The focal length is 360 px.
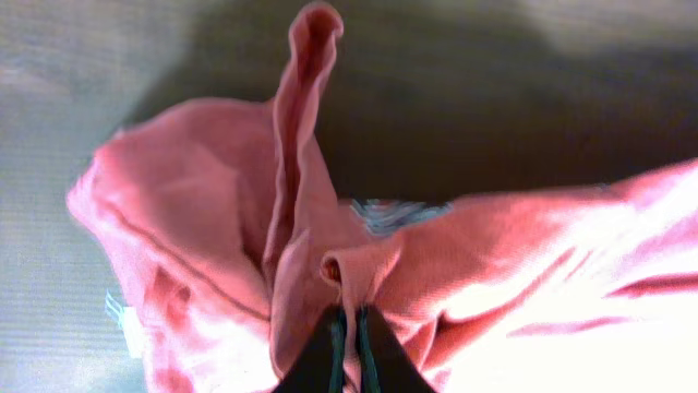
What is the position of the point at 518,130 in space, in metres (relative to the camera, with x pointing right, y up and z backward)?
(0.099, 0.040, -0.210)

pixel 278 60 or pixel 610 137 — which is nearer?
pixel 278 60

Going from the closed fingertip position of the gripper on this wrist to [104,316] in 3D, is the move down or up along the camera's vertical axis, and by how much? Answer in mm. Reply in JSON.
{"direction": "down", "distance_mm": 46}

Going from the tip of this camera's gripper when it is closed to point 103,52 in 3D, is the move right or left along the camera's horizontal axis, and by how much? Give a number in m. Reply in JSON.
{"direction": "left", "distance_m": 0.121}

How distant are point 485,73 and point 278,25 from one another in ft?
0.37

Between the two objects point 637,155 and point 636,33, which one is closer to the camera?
point 636,33

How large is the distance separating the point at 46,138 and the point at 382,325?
8.19 inches

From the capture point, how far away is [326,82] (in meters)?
0.19

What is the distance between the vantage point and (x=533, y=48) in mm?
191

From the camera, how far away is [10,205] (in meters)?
0.20

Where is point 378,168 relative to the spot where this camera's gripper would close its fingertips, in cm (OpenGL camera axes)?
(1.7, 5.0, -11.5)

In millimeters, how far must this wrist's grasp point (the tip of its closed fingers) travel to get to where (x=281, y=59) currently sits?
140

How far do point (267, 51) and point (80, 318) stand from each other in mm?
213

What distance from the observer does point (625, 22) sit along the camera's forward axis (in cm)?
19.0

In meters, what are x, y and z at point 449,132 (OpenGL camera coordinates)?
(0.057, 0.037, -0.206)

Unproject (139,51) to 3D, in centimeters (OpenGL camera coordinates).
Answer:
(-10.5, 7.2, -17.3)

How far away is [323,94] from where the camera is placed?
190 millimetres

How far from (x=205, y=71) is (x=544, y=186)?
21.2cm

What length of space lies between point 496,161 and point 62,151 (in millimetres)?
246

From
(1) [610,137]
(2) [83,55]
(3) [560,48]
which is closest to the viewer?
(2) [83,55]

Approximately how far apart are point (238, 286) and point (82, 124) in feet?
0.39

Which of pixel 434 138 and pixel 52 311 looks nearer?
pixel 434 138

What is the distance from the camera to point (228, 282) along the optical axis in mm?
168

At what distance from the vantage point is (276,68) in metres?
0.18

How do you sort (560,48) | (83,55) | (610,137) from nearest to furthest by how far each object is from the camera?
(83,55) < (560,48) < (610,137)

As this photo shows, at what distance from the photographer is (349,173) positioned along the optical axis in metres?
0.21

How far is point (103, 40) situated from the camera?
0.17 meters
